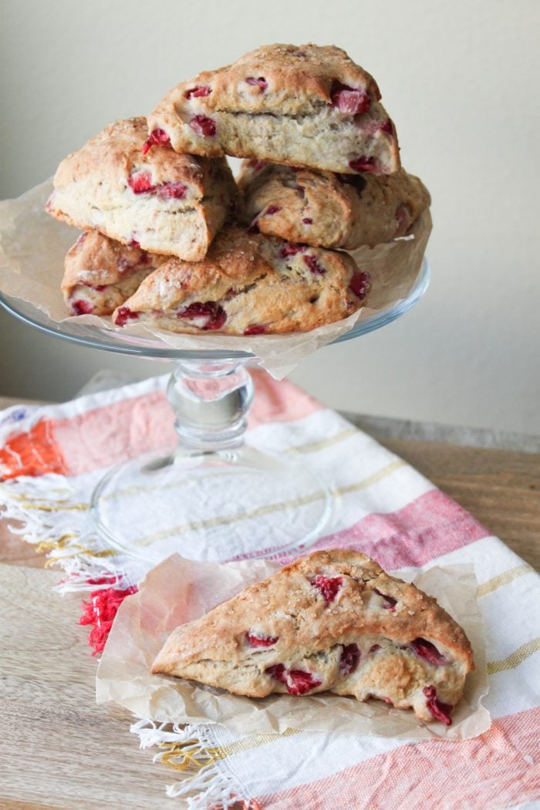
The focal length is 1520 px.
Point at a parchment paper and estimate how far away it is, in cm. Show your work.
Location: (271, 713)
Edge pixels: (106, 645), (485, 680)
Span in the image = sqrt((485 - 106)^2 + (680 - 645)^2) = 381 px
True span ≈ 14.5 cm
Distance = focal length * true span / span in the image = 1520 * 14.5 / 381 = 57.8 cm
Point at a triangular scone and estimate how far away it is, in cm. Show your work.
Location: (327, 639)
Edge pixels: (174, 632), (468, 644)
Span in the image = sqrt((468 - 174)^2 + (644 - 632)^2) = 294 px
True span ≈ 11.0 cm
Distance = focal length * true span / span in the image = 1520 * 11.0 / 294 = 56.9 cm
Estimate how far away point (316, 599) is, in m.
0.575
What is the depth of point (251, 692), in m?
0.568
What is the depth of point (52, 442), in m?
0.770
